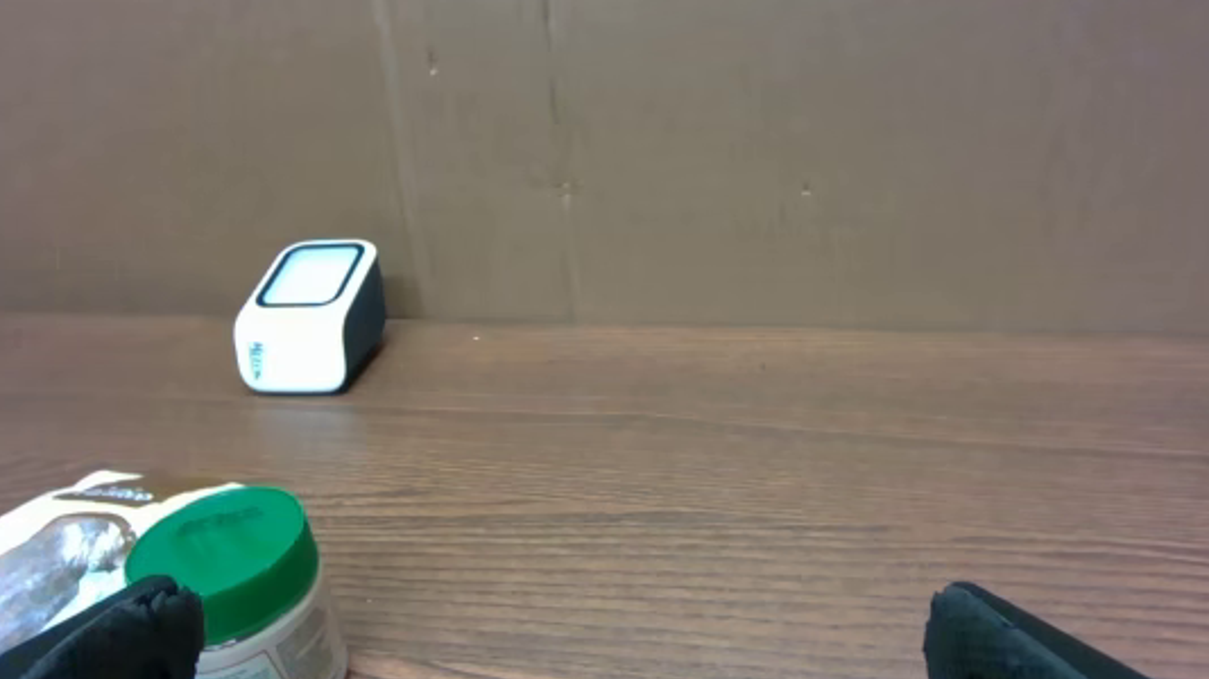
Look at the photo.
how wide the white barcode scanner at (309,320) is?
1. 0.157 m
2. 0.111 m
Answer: 2.
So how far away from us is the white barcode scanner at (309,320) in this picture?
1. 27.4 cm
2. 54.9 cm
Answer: 2.
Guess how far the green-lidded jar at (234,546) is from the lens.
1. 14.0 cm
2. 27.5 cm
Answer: 2.
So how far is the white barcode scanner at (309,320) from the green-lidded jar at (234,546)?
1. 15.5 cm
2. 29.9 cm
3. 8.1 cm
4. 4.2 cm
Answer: 2.
